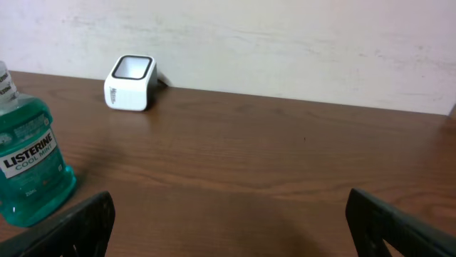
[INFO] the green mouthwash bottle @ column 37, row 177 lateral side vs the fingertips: Left
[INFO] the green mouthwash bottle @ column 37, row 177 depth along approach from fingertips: 122 mm
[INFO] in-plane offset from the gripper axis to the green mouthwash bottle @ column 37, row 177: Left: 197 mm and down: 75 mm
